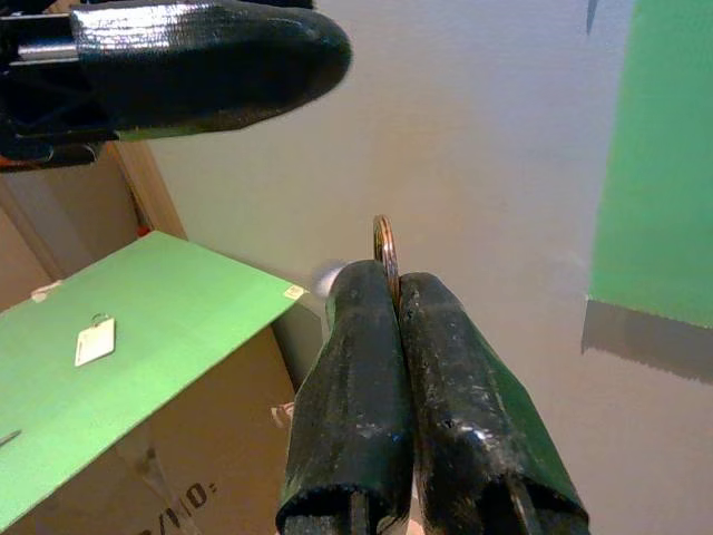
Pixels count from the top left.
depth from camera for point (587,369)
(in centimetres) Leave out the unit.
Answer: 42.6
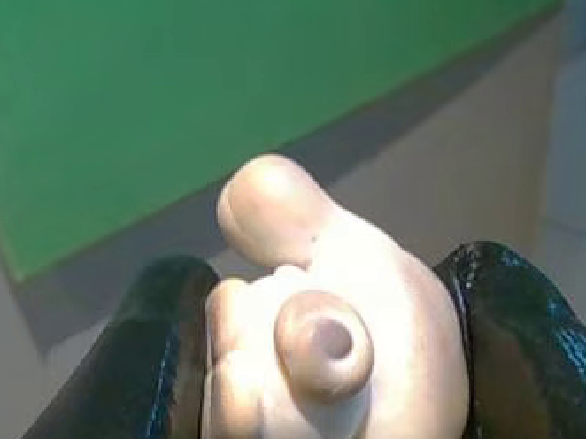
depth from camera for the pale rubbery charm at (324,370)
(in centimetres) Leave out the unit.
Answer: 7.7
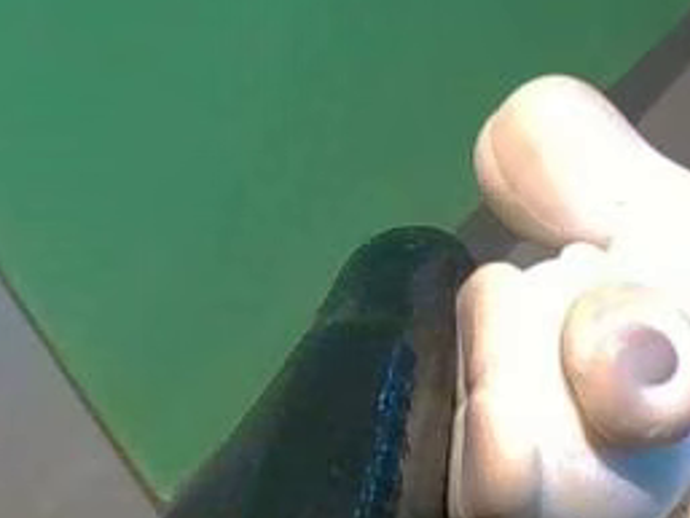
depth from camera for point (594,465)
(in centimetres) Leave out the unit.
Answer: 8.0
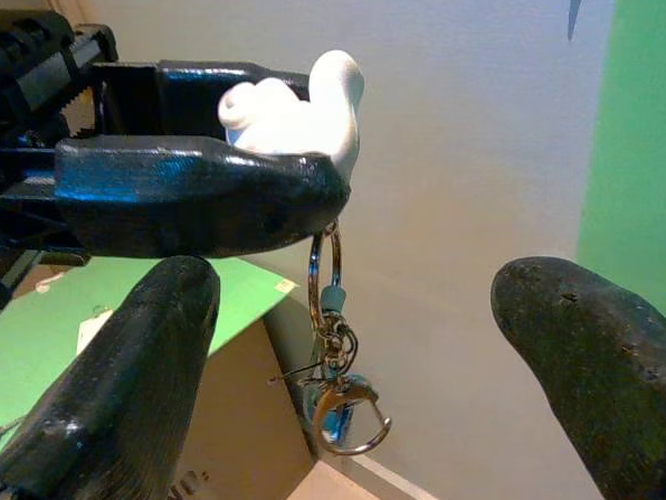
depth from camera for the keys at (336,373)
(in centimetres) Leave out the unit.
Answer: 11.5
